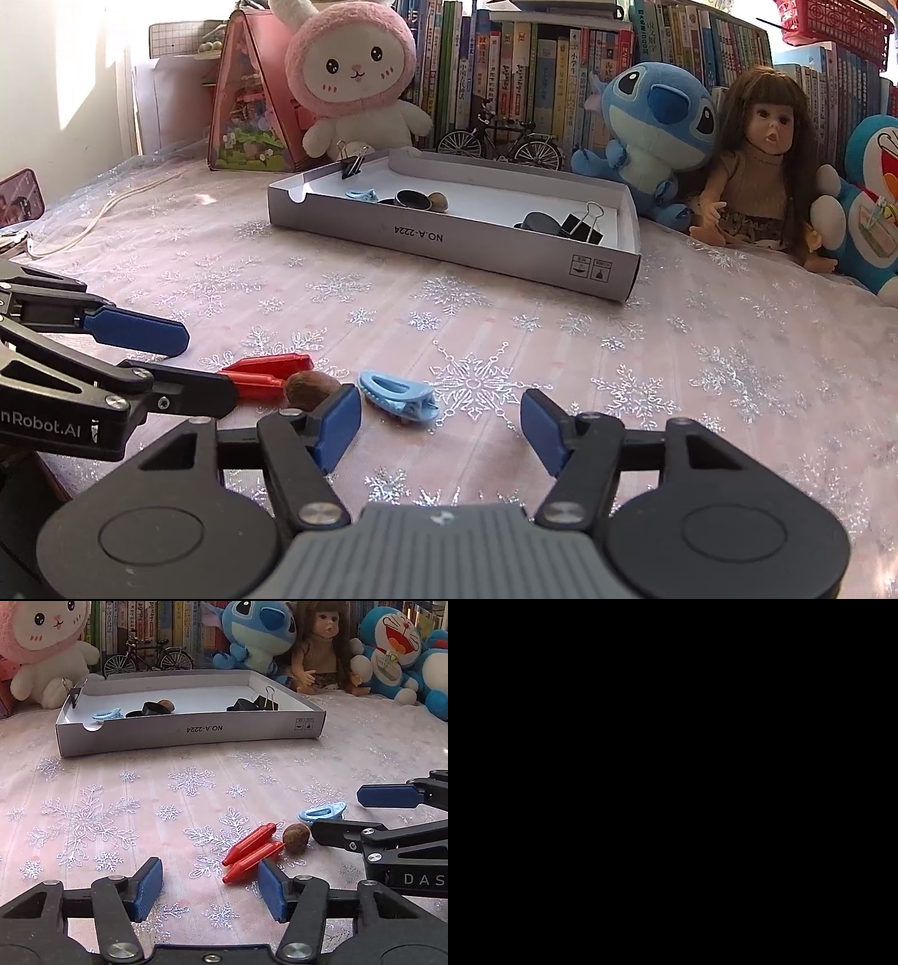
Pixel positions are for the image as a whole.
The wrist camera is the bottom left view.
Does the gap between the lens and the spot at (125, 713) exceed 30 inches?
no
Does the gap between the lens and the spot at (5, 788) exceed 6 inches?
yes
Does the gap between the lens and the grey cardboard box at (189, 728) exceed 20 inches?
no
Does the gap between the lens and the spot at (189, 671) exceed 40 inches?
no
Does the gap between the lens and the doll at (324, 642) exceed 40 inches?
no
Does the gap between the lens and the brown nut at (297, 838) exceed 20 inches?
no
